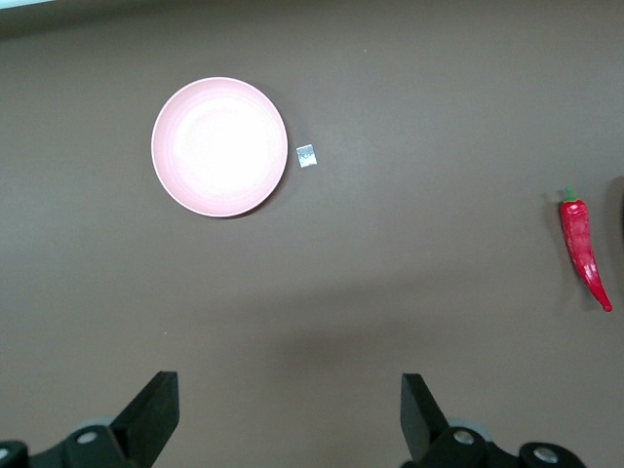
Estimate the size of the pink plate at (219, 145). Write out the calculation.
Actual span ≈ 19.7 cm
Edges: (189, 207), (250, 85)
Apparent span = sqrt((250 - 189)^2 + (207 - 85)^2) = 136 px
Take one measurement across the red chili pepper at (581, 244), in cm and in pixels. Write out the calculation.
Actual span ≈ 16.3 cm
Edges: (567, 187), (595, 298)
Apparent span = sqrt((595 - 567)^2 + (298 - 187)^2) = 114 px
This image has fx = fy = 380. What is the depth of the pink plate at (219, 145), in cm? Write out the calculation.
Distance from the camera = focal length * actual span / apparent span = 380 * 19.7 / 136 = 55.0 cm
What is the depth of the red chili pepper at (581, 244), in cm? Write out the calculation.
Distance from the camera = focal length * actual span / apparent span = 380 * 16.3 / 114 = 54.3 cm
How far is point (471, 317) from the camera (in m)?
0.562
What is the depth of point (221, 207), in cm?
56.0
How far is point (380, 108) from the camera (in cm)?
54.9
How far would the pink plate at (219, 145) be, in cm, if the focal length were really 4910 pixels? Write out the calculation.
Distance from the camera = focal length * actual span / apparent span = 4910 * 19.7 / 136 = 711.2 cm
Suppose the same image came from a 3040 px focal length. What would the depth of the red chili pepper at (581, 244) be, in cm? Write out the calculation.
Distance from the camera = focal length * actual span / apparent span = 3040 * 16.3 / 114 = 434.7 cm
